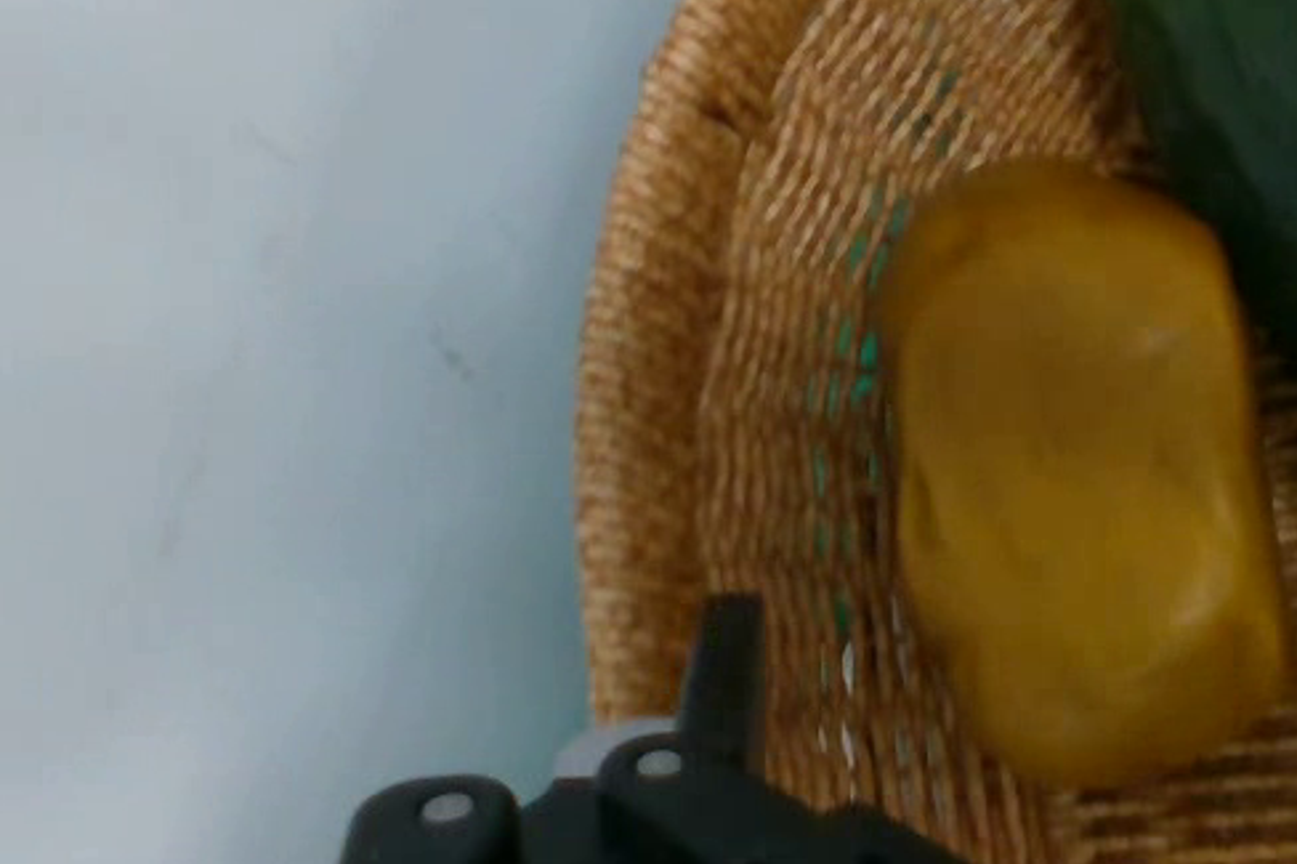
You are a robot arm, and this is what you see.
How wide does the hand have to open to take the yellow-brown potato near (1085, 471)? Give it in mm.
About 48 mm across.
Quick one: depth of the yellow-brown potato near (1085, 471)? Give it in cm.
Maybe 21.0 cm.
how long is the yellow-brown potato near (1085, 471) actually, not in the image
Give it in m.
Around 0.090 m long.
